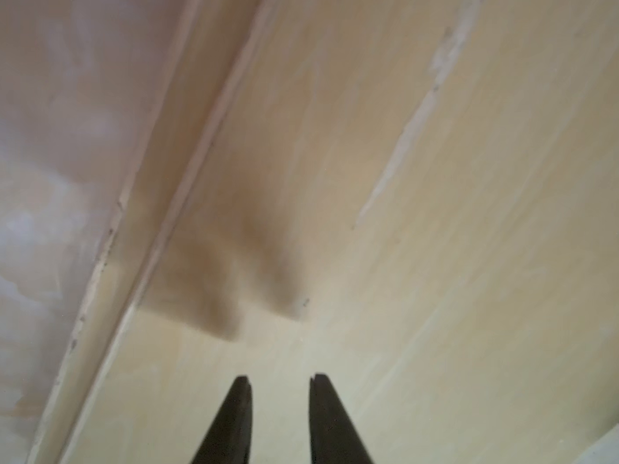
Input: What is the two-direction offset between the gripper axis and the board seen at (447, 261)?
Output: Right: 62 mm, then up: 27 mm
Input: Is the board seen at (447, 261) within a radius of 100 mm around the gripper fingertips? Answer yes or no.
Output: Yes
